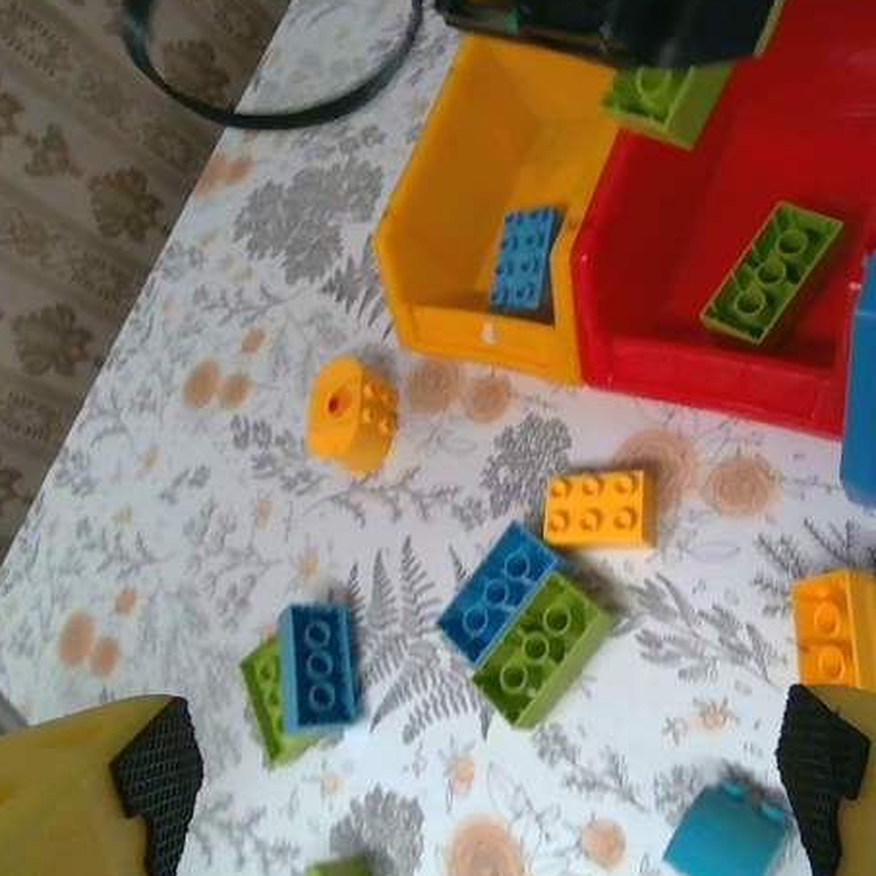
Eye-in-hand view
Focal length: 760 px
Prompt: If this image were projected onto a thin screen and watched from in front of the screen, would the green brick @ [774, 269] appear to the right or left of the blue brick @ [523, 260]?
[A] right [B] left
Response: A

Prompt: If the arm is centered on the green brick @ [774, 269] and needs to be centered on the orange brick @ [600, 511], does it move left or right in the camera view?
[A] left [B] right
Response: A

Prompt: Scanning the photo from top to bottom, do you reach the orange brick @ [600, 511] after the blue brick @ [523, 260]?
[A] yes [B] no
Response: A

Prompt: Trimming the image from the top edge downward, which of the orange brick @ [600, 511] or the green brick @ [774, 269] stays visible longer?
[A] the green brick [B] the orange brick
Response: B

